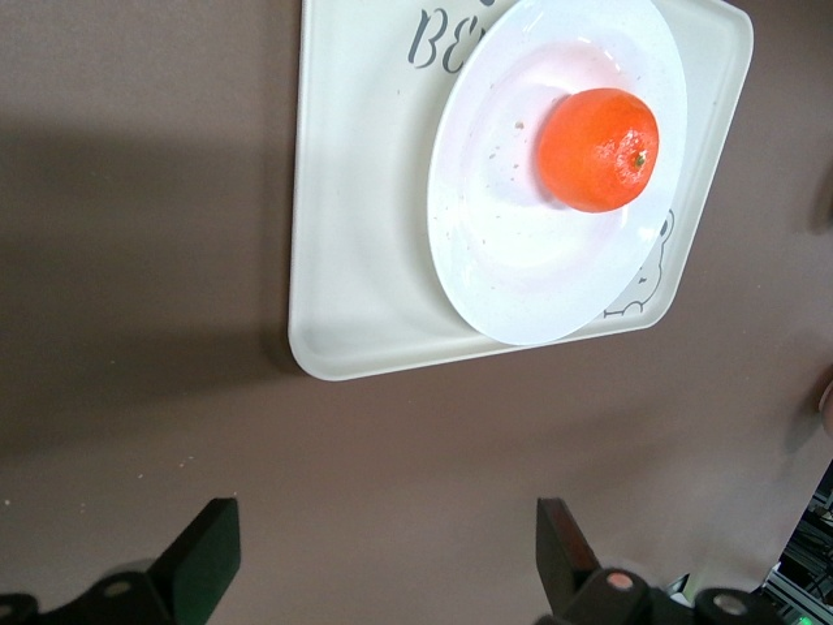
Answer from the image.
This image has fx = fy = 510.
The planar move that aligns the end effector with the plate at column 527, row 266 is 89 mm to the right and 82 mm up.
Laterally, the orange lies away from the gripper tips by 116 mm to the right.
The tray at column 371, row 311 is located 174 mm from the end effector's fingertips.
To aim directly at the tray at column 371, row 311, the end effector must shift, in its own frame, up.
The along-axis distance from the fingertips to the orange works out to 147 mm.
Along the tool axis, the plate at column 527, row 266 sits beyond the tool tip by 217 mm.
